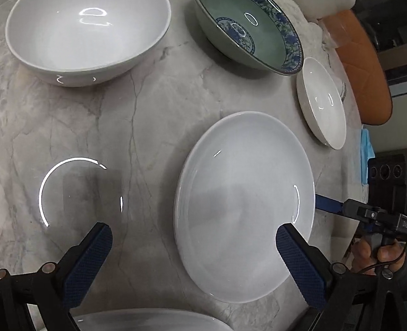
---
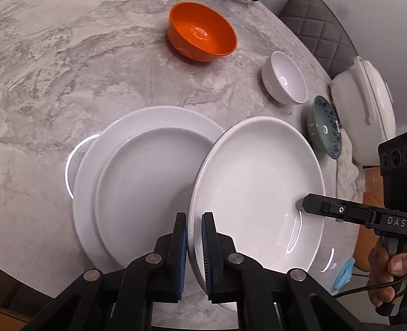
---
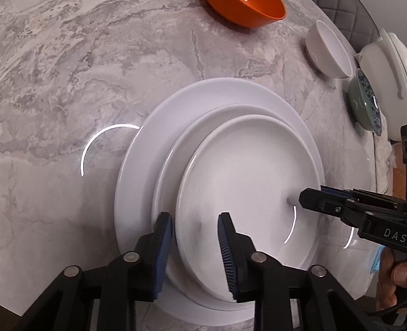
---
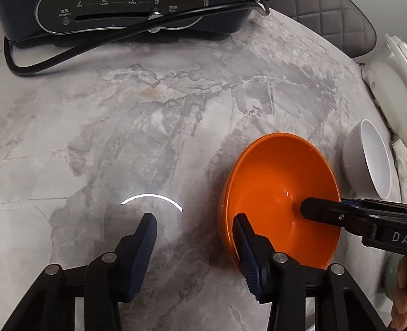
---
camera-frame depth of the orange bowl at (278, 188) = 165 millimetres.
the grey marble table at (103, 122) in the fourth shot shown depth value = 138 millimetres.
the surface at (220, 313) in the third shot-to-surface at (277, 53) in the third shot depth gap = 104 millimetres.
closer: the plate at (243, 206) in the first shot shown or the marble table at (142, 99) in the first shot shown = The marble table.
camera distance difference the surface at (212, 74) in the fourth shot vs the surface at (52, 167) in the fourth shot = 72 millimetres.
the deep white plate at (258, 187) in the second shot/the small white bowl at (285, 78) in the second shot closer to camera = The deep white plate.
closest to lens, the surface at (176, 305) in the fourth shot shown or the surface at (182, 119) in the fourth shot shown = The surface at (176, 305) in the fourth shot shown.
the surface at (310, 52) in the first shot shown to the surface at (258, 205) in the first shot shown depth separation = 75 millimetres.
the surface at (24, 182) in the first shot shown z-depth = 94 millimetres.
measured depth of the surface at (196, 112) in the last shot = 168 millimetres.
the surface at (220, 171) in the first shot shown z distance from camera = 179 millimetres.
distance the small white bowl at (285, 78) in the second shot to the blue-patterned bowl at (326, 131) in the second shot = 180 millimetres.
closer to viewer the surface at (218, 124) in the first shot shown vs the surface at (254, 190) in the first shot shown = The surface at (218, 124) in the first shot shown.
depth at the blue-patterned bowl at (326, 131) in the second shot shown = 439 millimetres.
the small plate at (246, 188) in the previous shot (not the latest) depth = 165 millimetres.
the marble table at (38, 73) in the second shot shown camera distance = 164 millimetres.
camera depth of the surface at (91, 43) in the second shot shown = 203 millimetres.
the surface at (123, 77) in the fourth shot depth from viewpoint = 154 millimetres.
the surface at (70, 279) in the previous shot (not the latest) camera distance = 57 millimetres.
